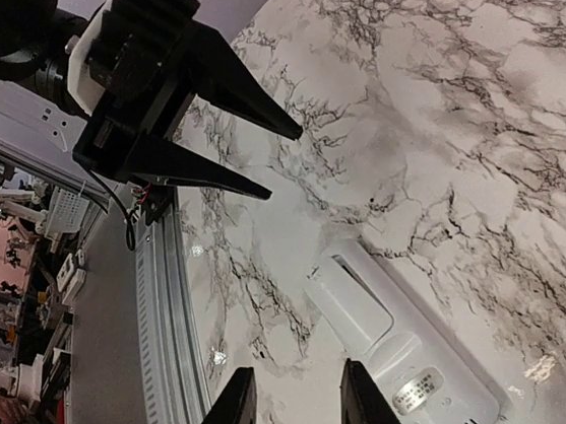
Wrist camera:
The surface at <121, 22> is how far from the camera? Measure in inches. 3.2
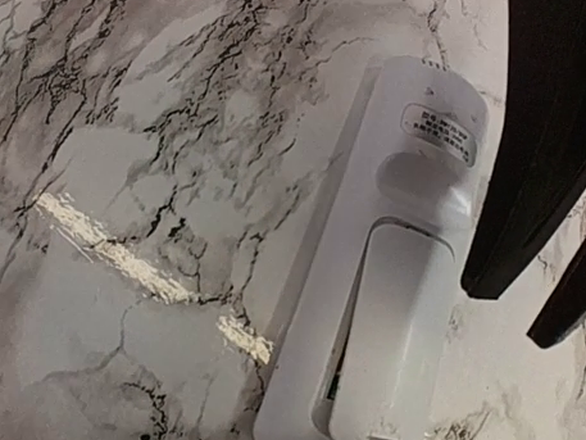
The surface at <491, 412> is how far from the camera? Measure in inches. 5.2
